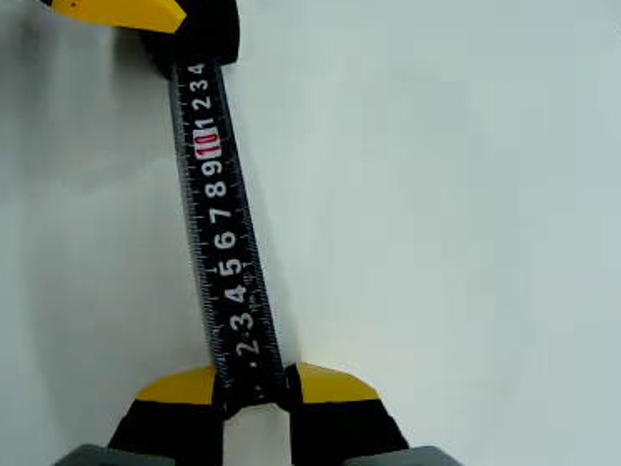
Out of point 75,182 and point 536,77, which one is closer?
point 75,182

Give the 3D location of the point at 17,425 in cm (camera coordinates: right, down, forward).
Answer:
(-14.1, 10.5, 11.1)

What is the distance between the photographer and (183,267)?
0.441 ft

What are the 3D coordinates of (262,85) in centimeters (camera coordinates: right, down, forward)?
(-2.1, -6.8, 15.1)

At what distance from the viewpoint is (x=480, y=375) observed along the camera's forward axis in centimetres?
13.7

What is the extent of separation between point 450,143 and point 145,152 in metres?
0.141

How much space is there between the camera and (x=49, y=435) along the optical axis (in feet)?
0.372

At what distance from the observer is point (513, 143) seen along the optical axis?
0.158m

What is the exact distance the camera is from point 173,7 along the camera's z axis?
97 millimetres

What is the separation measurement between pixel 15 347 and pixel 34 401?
29 millimetres

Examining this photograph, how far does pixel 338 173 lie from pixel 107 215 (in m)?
0.102

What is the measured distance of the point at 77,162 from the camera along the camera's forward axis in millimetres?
137

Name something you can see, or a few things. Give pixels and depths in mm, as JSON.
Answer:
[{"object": "blade", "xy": [218, 205], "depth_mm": 124}]

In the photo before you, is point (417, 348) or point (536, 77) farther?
point (536, 77)

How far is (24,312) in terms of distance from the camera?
123 millimetres

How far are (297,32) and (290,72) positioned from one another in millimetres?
27

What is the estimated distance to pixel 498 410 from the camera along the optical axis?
0.135 meters
